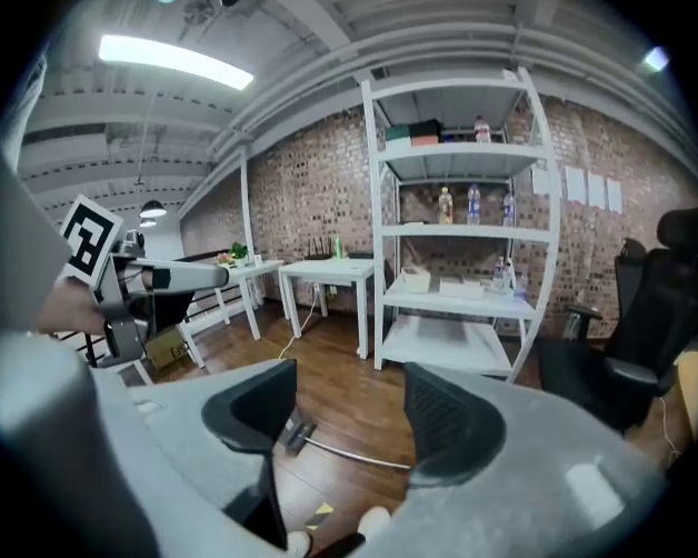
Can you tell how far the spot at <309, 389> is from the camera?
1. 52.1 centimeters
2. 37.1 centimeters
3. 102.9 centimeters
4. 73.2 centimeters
3. 102.9 centimeters
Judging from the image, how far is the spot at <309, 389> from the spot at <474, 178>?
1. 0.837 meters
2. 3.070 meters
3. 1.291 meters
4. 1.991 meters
4. 1.991 meters
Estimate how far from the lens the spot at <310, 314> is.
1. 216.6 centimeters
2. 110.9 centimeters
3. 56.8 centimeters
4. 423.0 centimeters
1. 216.6 centimeters
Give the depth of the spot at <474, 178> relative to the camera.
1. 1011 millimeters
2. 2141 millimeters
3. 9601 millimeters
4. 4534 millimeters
1. 1011 millimeters
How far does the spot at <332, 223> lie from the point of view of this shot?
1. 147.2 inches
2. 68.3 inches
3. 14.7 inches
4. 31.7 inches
2. 68.3 inches
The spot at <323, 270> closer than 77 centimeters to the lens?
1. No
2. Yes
1. No
